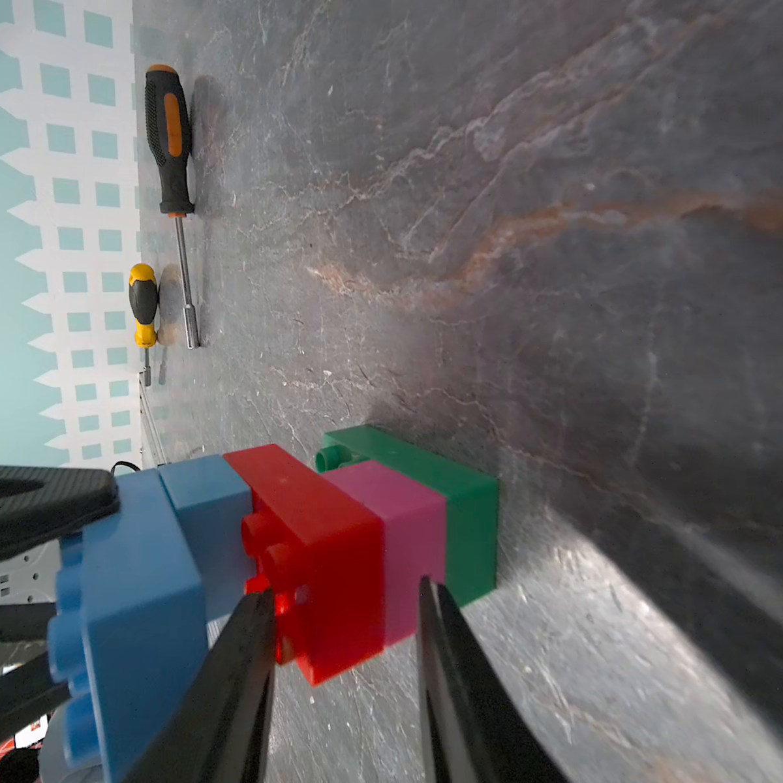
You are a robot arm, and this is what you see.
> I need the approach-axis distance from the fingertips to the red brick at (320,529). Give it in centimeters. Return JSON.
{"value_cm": 1.1}
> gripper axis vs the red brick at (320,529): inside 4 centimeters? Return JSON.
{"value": true}
